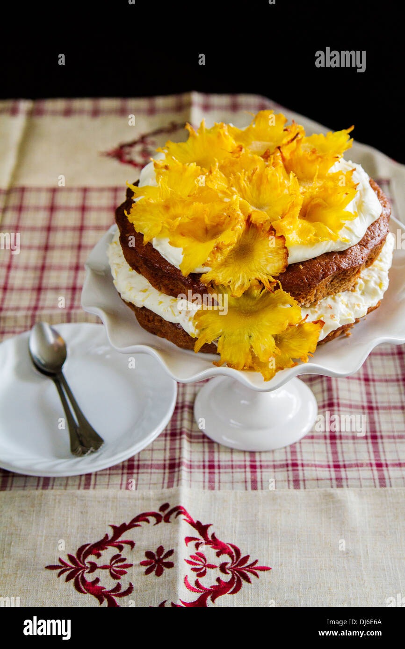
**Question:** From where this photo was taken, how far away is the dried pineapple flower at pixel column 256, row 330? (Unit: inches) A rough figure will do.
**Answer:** 24 in

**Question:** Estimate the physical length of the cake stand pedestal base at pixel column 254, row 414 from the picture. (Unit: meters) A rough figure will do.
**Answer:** 0.10 m

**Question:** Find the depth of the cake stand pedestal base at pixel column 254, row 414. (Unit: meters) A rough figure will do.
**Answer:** 0.81 m

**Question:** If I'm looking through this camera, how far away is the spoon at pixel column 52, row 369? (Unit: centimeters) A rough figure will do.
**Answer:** 82 cm

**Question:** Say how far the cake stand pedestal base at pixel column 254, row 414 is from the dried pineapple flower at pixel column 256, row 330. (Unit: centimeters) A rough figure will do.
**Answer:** 21 cm

